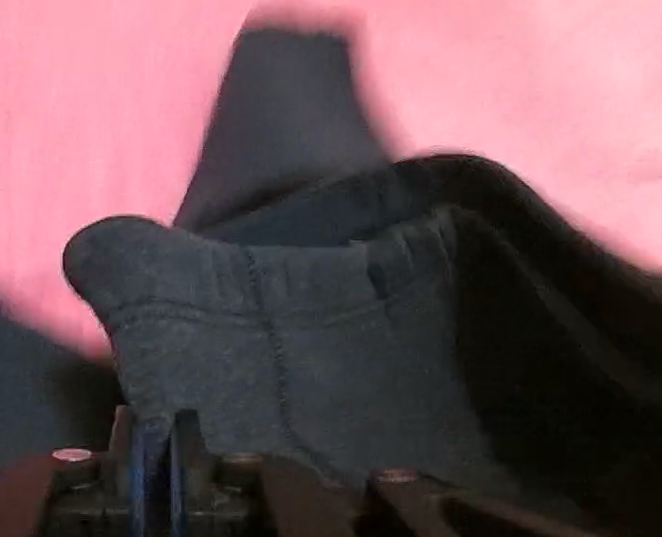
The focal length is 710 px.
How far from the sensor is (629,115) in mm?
432

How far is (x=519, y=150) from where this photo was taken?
1.182 ft

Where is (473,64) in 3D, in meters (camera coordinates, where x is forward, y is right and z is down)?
(0.376, 0.082, -0.110)

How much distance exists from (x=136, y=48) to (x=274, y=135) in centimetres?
6.9

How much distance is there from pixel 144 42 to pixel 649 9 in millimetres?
450

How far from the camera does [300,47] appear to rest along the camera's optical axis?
32.5cm

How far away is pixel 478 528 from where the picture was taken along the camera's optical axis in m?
0.087

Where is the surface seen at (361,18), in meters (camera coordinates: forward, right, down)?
(0.353, 0.019, -0.128)

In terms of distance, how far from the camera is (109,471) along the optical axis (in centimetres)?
10.4

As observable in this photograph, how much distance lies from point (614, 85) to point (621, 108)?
20 mm

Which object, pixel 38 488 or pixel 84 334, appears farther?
pixel 84 334

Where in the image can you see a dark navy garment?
(267, 331)

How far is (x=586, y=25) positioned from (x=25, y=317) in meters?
0.419

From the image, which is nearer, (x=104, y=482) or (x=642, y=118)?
(x=104, y=482)

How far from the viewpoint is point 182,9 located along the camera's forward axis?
30.4 centimetres

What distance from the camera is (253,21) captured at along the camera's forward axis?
0.324 meters

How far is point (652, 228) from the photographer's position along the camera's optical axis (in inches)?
15.28

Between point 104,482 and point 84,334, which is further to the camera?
point 84,334
